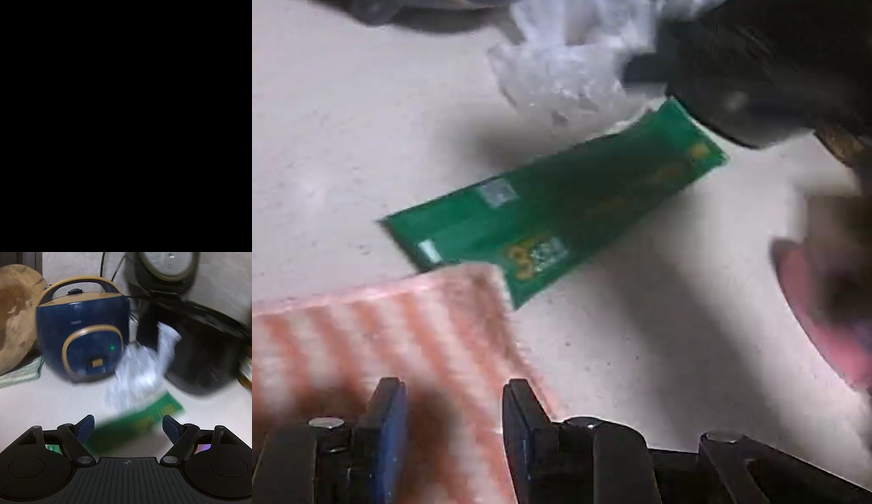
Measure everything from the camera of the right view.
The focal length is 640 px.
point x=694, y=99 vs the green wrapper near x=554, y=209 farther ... point x=694, y=99
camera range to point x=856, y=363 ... 34.1 cm
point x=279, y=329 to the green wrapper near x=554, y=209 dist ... 13.8 cm
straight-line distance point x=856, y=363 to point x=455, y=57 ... 29.2 cm
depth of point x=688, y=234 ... 36.2 cm
